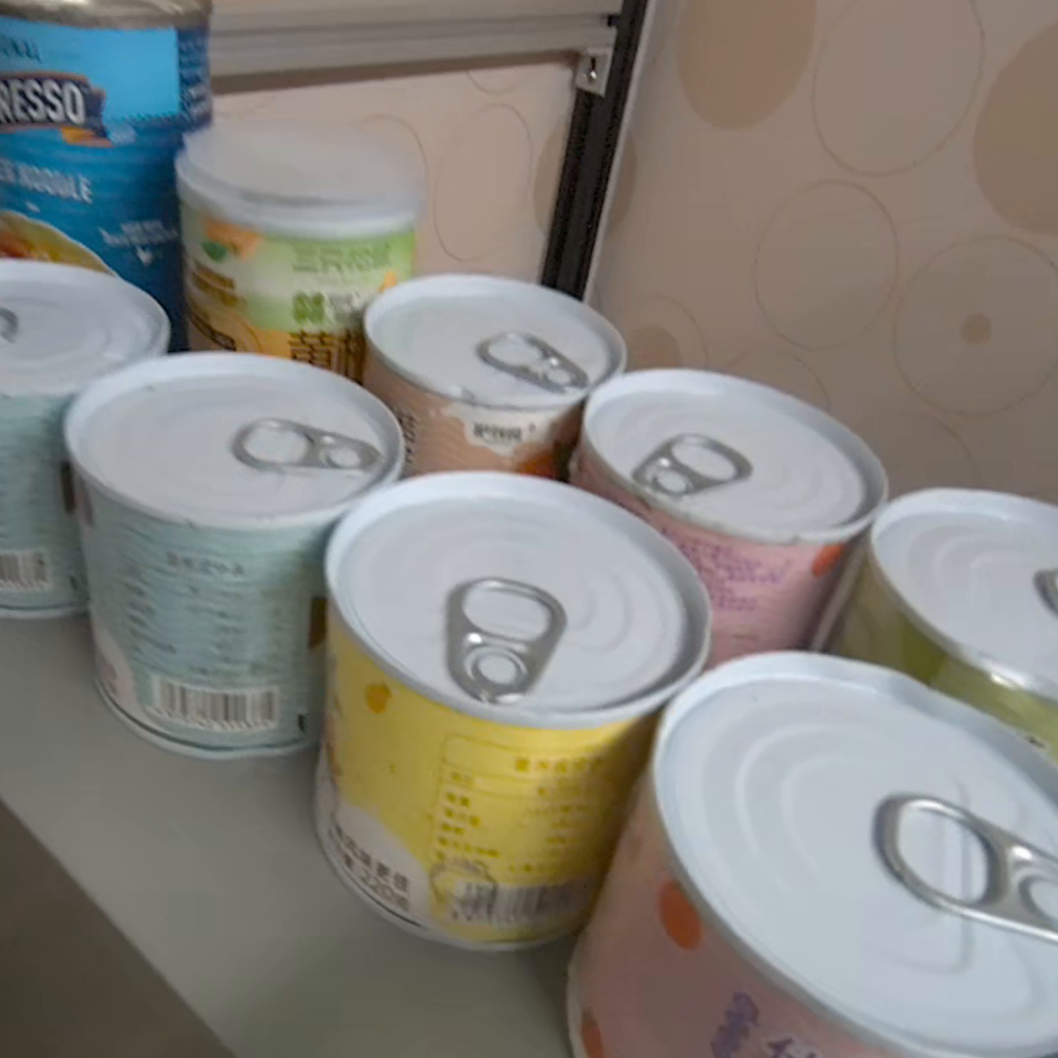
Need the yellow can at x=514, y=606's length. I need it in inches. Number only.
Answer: 3.7
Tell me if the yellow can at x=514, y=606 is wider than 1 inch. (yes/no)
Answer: Yes
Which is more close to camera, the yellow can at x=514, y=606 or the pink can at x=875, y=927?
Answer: pink can
